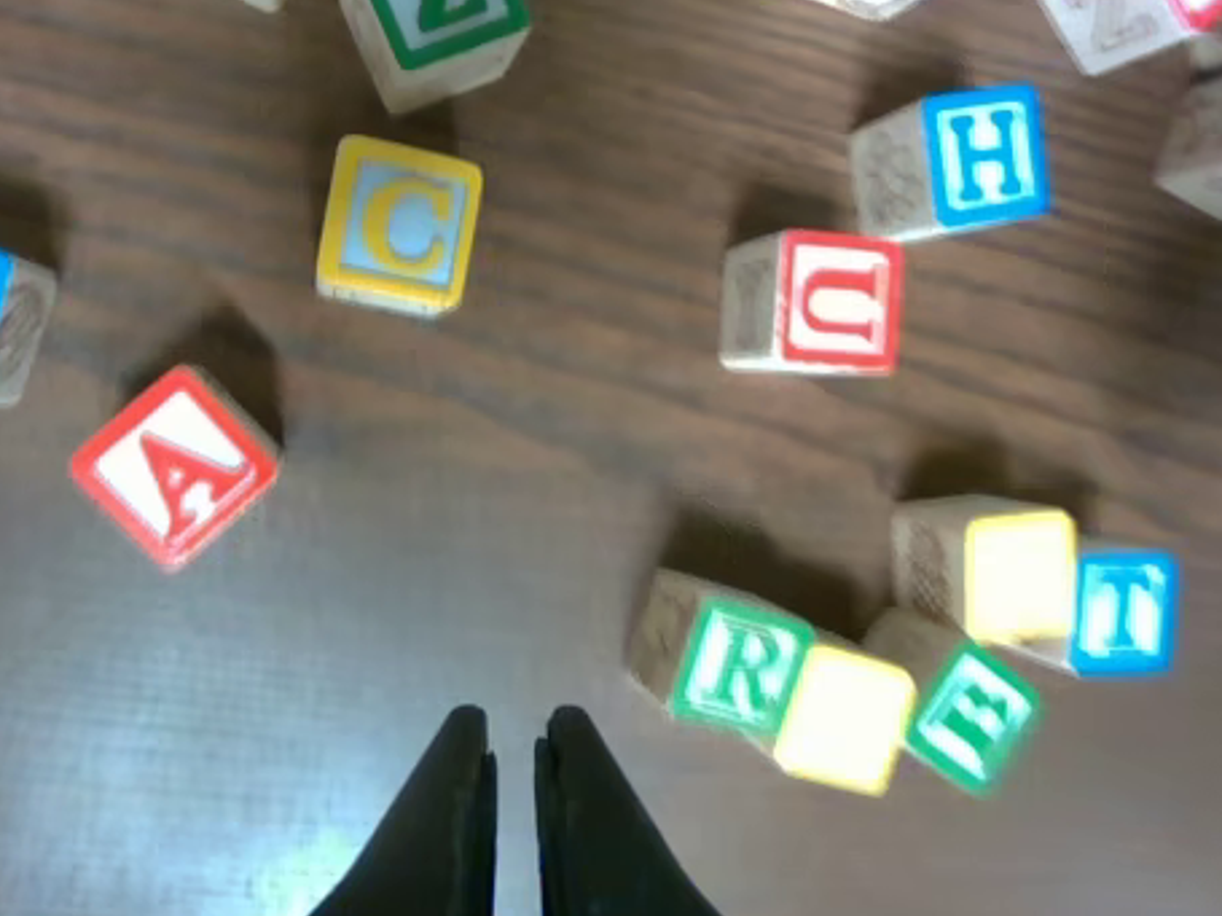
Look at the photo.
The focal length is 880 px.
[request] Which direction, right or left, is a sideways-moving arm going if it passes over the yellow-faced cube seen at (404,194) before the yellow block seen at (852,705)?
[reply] right
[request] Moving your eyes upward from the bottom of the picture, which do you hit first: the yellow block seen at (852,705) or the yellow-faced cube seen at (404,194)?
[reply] the yellow block
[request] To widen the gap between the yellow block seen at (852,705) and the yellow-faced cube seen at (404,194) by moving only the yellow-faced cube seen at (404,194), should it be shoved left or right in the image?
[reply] left
